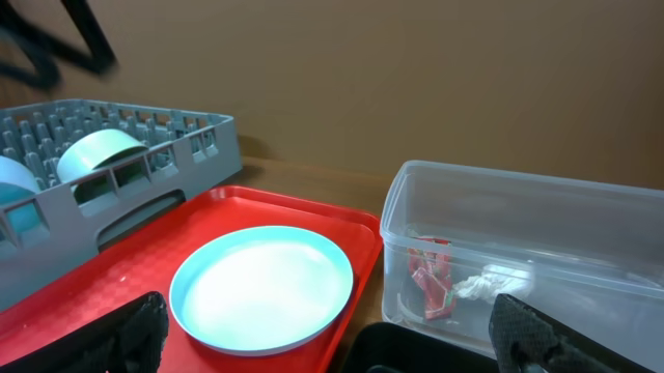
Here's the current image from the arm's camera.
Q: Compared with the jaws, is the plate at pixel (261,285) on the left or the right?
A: left
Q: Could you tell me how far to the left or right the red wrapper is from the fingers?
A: 80 millimetres to the right
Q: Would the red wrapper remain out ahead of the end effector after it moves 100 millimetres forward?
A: yes
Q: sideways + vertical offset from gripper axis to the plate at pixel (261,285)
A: 73 millimetres to the left, 177 millimetres down
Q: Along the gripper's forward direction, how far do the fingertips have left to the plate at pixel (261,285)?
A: 212 millimetres
